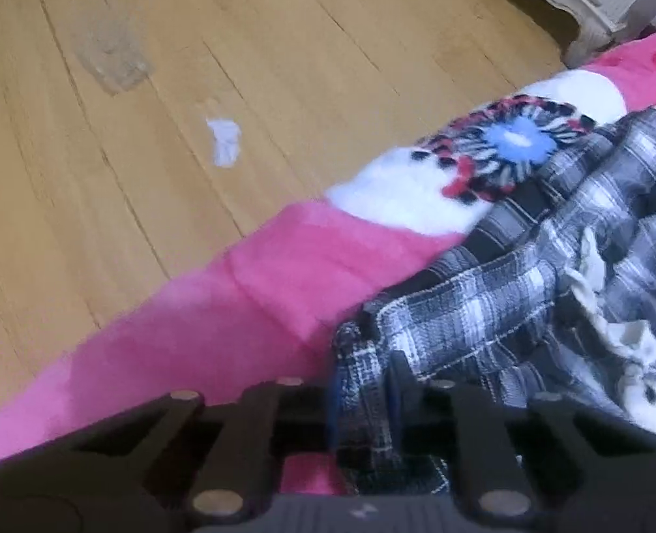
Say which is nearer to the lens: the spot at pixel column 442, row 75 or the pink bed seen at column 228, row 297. the pink bed seen at column 228, row 297
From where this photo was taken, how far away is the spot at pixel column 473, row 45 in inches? about 39.4 in
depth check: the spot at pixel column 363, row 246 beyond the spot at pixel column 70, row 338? no
